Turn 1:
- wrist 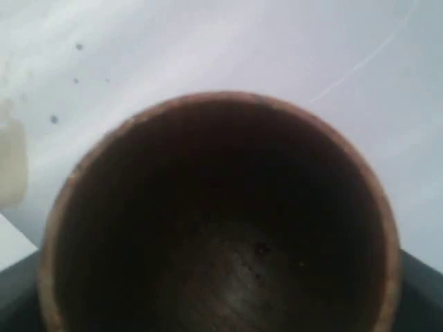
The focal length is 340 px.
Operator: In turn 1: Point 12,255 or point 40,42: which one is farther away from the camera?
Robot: point 40,42
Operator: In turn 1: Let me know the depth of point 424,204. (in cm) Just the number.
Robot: 35.2
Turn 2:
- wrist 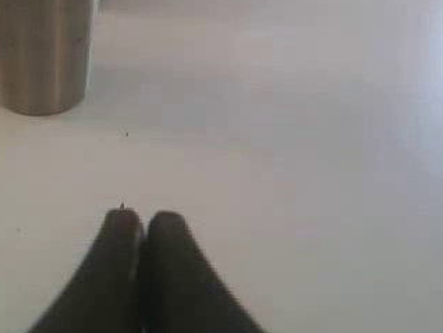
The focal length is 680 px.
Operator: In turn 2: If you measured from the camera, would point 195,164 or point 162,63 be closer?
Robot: point 195,164
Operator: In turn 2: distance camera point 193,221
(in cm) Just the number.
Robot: 34.7
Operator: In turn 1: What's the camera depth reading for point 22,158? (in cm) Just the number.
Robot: 50.7
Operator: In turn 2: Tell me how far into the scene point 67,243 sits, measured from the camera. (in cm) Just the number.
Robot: 32.5
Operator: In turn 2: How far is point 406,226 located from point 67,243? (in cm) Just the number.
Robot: 16.9
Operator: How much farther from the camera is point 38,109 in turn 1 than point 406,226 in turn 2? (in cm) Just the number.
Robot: 12.9
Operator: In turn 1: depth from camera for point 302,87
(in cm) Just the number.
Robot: 38.6
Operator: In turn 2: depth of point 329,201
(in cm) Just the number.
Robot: 37.1
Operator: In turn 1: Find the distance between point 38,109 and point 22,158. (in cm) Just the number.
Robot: 7.8
